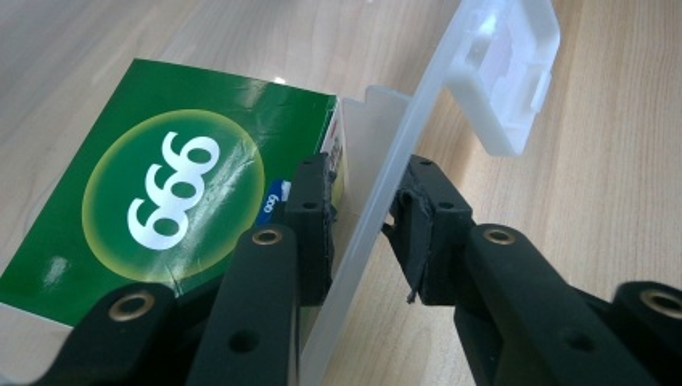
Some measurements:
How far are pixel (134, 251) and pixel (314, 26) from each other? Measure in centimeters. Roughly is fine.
19 cm
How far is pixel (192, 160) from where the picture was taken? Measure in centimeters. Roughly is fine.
11 cm
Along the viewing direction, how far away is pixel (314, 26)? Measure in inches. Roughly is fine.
9 in
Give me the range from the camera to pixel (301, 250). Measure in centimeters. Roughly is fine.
8 cm
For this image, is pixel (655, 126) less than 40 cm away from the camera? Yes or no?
Yes
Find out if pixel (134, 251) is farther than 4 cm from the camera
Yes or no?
Yes
